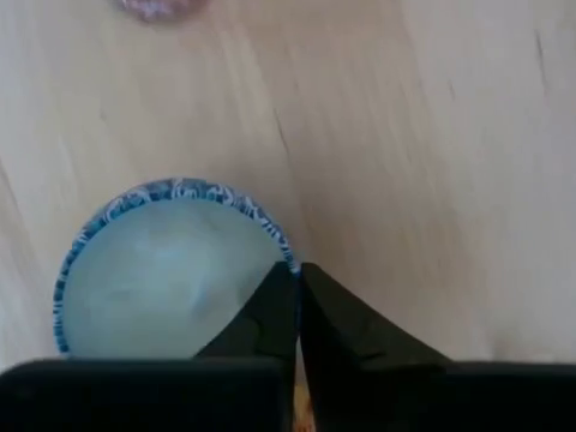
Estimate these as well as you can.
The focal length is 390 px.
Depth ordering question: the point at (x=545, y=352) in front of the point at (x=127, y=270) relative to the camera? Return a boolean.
False
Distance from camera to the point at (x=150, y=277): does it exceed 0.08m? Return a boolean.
True
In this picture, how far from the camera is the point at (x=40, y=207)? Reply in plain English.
I'd say 0.128m.
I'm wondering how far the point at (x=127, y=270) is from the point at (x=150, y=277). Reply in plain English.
Roughly 0.007m in a straight line.
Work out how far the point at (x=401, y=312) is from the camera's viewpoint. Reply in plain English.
It's 0.132m away.
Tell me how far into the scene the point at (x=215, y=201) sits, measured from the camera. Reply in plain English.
Depth: 0.105m.
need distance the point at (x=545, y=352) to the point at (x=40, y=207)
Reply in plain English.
It comes to 0.176m.
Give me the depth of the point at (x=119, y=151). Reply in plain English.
The point at (x=119, y=151) sits about 0.126m away.
